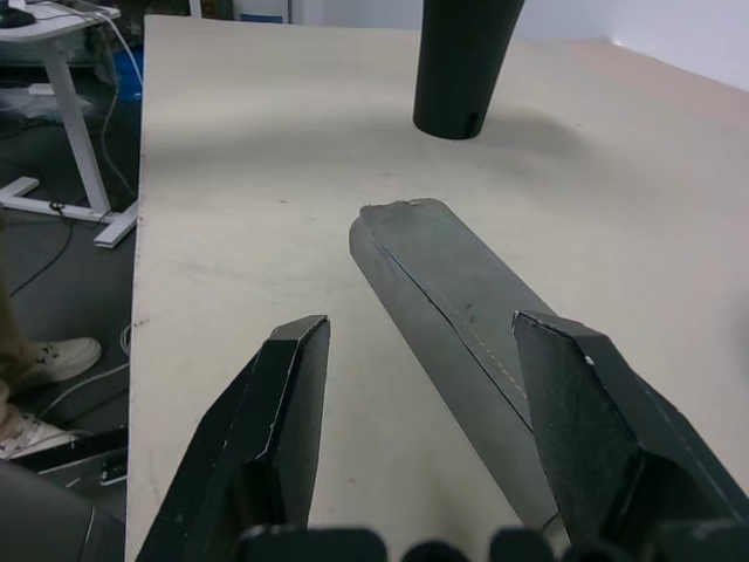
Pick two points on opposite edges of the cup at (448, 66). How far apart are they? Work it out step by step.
True size ≈ 6.2 cm
Endpoints: (418, 64), (500, 71)
Apparent size = √((500 - 418)² + (71 - 64)²) = 82 px
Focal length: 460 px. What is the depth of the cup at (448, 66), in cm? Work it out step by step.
Depth = focal length × true size / apparent size = 460 × 6.2 / 82 = 34.8 cm
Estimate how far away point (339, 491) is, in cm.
14.3
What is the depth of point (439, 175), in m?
0.320
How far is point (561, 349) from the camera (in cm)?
8.1
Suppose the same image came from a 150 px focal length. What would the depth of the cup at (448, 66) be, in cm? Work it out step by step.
Depth = focal length × true size / apparent size = 150 × 6.2 / 82 = 11.3 cm
